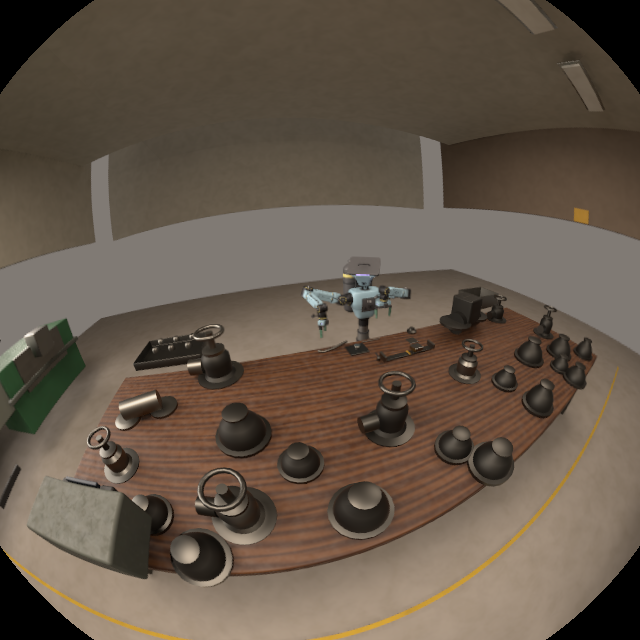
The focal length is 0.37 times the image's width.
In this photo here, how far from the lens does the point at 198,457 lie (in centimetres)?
98.2

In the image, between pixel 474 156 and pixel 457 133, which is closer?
pixel 457 133

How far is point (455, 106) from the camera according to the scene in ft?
11.33

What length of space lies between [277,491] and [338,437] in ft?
1.41

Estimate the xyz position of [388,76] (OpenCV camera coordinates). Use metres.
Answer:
(1.389, -4.939, 2.802)

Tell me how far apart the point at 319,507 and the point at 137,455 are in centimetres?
104.6

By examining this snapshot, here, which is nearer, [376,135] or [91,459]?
[91,459]

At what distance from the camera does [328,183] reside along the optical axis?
27.428ft

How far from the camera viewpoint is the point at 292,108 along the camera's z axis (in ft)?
14.39

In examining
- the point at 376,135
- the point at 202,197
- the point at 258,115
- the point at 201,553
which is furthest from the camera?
the point at 376,135

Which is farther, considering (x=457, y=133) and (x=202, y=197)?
(x=202, y=197)

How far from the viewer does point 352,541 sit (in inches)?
24.08

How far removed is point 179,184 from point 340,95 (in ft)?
21.43

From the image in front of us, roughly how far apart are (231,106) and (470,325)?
6.57 meters

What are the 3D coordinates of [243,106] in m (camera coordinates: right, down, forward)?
(-1.875, -5.233, 3.890)

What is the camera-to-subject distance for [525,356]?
4.796ft

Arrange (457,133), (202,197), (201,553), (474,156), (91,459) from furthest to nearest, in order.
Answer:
(202,197)
(474,156)
(457,133)
(91,459)
(201,553)

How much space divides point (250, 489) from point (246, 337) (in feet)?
11.39

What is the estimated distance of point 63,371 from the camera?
1.84m

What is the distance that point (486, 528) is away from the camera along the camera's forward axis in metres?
0.94

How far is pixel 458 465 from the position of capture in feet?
2.80

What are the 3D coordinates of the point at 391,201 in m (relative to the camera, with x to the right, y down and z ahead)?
(3.187, -5.282, 9.294)

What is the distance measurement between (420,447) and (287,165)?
953.6 cm
